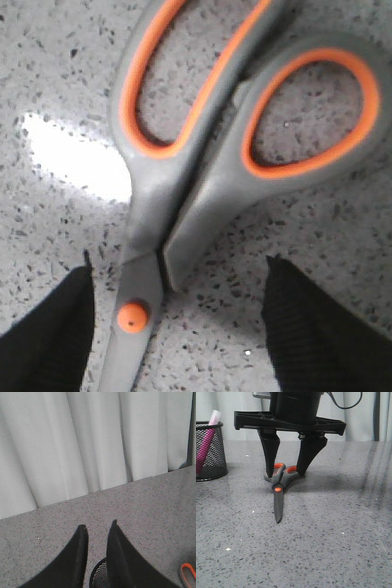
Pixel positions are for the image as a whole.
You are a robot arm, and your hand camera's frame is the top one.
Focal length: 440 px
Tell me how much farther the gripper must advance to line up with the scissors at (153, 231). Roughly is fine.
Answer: 2 cm
